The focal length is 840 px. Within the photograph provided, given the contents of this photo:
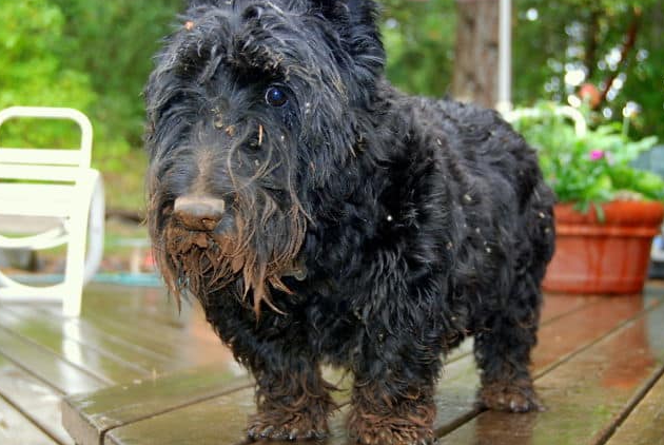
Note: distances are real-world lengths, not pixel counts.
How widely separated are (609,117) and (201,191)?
12481mm

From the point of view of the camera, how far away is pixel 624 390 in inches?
105

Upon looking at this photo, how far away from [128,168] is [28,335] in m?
8.98

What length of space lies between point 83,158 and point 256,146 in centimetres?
333

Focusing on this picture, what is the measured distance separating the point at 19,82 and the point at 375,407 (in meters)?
8.91

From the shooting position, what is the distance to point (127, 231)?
1229 centimetres

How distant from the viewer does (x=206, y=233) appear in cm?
166

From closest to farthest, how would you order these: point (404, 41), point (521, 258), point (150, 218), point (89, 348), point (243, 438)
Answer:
point (150, 218) → point (243, 438) → point (521, 258) → point (89, 348) → point (404, 41)

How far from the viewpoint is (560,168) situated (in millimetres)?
5550

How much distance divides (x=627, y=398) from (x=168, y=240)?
5.21 ft

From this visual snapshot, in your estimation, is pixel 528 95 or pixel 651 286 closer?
pixel 651 286

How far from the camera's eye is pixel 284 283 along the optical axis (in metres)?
1.95

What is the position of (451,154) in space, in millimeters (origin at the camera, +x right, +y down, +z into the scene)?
(337, -191, 2356)

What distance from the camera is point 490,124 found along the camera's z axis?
274 centimetres

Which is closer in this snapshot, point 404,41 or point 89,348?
point 89,348

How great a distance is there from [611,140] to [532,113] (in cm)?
58

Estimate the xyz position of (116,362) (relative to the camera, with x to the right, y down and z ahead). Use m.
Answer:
(-0.91, 0.59, 3.50)

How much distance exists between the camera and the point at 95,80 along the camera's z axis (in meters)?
11.4

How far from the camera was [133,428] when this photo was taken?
218cm

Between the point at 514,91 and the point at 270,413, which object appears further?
the point at 514,91

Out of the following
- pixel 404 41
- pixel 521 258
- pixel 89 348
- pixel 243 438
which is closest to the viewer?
pixel 243 438

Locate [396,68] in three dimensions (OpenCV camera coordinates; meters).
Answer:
(0.96, -2.28, 12.33)

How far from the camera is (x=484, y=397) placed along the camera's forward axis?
256 centimetres
